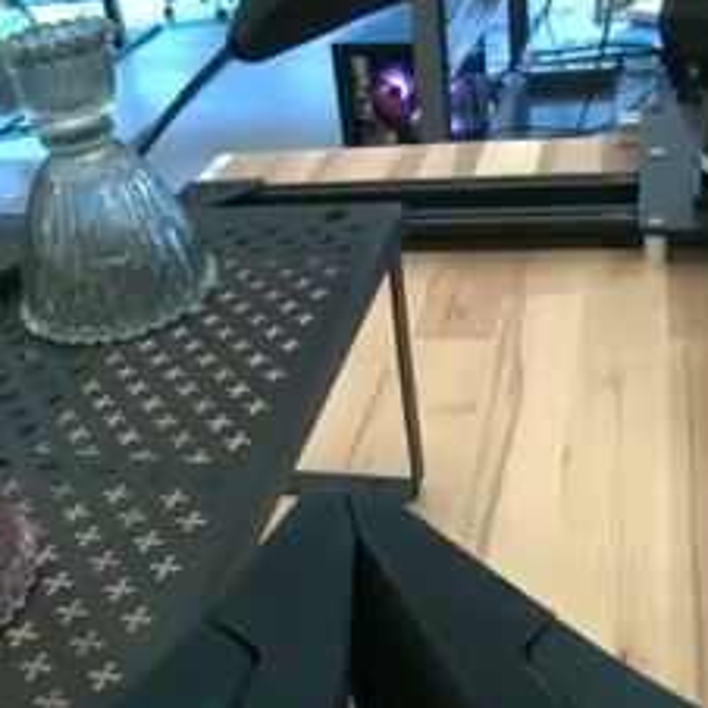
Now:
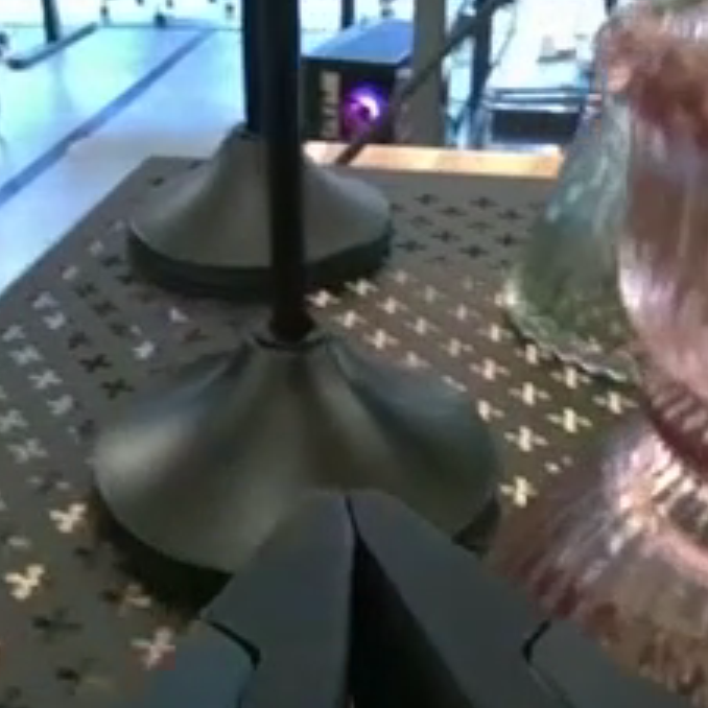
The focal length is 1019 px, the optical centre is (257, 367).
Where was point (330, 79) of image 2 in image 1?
[360, 64]
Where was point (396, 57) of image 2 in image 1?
[418, 36]
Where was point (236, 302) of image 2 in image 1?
out of view
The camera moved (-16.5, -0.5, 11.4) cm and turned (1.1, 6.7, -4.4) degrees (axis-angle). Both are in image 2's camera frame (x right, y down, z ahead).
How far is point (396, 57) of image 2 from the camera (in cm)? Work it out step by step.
Same point in image 1: (418, 36)
Lens distortion: small
Corrected for the turn = (418, 36) rotated by (-1.1, -6.7, 4.4) degrees = (321, 70)
Parallax in x = 321 − 396 = -75 px
Pixels from centre = 321 − 257 = 64 px
Depth = (focal length × move right − pixels from centre × move ahead) ÷ parallax = (1019 × (-16.5) − 64 × 11.4) ÷ (-75) = (-16813.5 − 729.6) ÷ (-75) = -17543.1 ÷ (-75) = 233.9 cm
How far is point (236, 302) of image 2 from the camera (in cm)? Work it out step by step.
Same point in image 1: out of view, so can't triangulate
Depth by eye ≈ 24.4 cm
